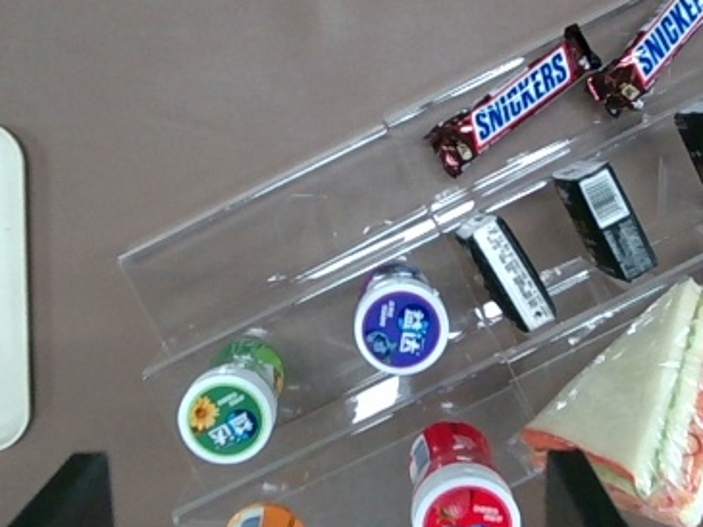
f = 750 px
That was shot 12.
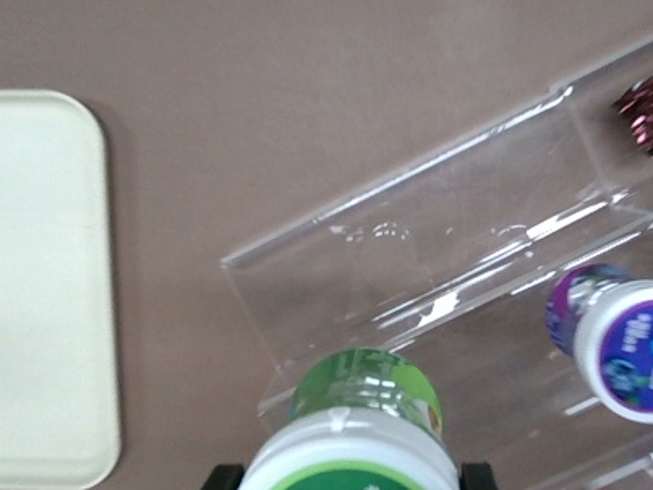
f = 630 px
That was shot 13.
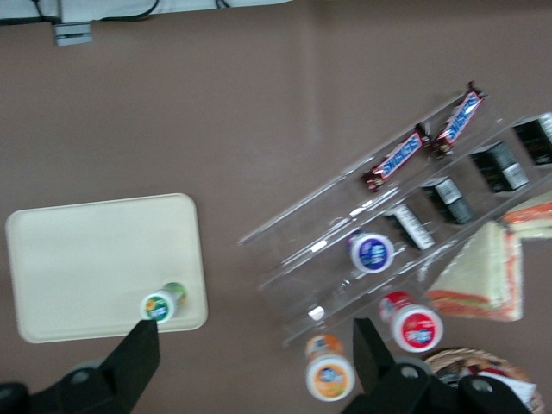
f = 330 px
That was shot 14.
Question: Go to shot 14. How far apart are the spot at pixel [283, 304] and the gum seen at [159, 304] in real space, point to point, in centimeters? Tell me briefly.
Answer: Best guess: 22.5 cm.

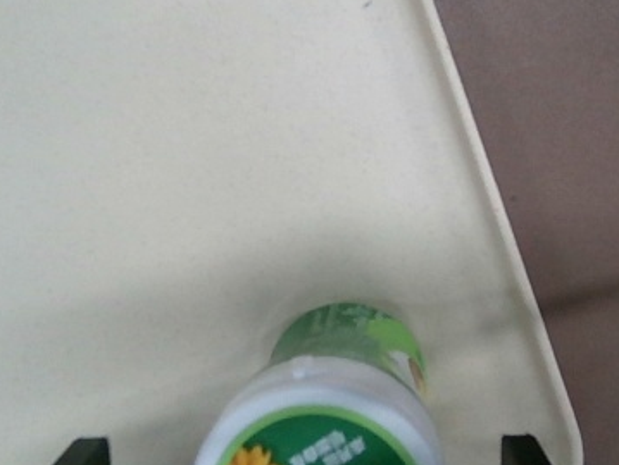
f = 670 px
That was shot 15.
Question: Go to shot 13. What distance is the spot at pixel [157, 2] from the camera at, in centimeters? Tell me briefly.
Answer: Looks like 41.5 cm.

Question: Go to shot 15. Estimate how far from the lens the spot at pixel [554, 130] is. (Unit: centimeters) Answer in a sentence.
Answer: The camera is 20.4 cm from the spot at pixel [554, 130].

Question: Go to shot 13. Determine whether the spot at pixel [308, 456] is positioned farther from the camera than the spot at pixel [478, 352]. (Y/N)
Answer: N

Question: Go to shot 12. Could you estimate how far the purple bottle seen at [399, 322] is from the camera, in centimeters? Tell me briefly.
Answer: Roughly 43.4 cm from the viewpoint.

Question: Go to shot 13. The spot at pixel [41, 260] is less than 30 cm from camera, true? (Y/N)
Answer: N

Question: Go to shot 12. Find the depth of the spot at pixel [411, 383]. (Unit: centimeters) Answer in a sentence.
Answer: It's roughly 60.5 cm from the lens.

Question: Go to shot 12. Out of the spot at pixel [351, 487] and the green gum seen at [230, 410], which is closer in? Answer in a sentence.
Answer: Pretty sure it's the green gum seen at [230, 410].

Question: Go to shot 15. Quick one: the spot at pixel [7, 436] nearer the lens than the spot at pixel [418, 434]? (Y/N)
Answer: N

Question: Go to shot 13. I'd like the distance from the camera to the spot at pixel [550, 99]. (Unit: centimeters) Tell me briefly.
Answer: Maybe 38.3 cm.

